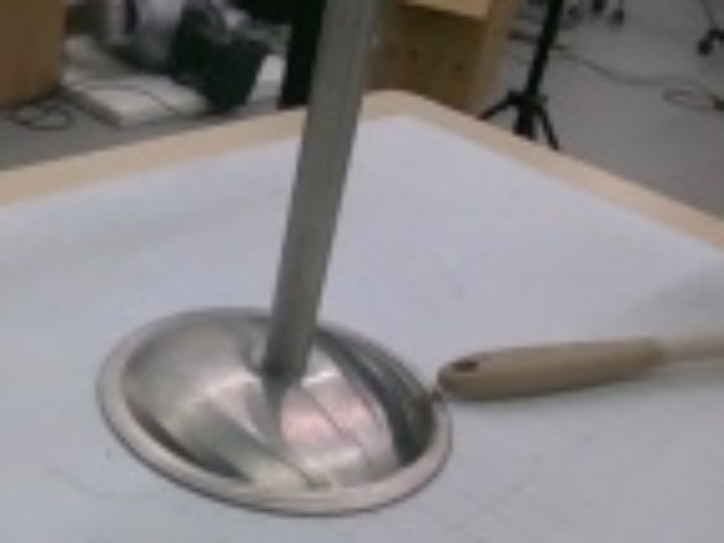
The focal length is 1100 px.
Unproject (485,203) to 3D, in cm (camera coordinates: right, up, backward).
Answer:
(7.7, 4.2, -72.6)

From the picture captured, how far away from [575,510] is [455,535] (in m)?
0.059

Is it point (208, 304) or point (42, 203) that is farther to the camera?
point (42, 203)

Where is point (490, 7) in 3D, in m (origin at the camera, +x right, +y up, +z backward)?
(0.308, 0.650, -2.838)

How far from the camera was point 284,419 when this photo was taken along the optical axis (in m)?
0.444

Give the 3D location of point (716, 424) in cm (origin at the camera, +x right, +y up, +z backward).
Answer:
(16.5, -7.3, -52.9)

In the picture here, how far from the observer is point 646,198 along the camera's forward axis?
2.601ft

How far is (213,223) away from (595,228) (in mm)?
256

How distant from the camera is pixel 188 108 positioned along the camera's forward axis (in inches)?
99.62

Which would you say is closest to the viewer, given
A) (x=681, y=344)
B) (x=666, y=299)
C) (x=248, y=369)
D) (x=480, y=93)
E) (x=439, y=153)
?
(x=248, y=369)

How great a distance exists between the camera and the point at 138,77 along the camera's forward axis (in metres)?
2.646

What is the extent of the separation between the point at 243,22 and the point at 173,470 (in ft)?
8.077

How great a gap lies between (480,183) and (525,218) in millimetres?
53

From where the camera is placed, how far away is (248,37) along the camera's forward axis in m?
2.590

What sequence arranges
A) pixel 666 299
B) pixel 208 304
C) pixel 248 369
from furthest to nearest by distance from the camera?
pixel 666 299 → pixel 208 304 → pixel 248 369

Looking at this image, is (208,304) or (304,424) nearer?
(304,424)

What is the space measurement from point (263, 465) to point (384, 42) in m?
2.576

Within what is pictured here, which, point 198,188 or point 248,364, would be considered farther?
point 198,188

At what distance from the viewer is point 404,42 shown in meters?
2.887

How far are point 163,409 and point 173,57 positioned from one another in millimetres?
2315

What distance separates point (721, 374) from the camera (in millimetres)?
576

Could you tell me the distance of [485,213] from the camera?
709 mm

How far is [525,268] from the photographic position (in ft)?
2.105
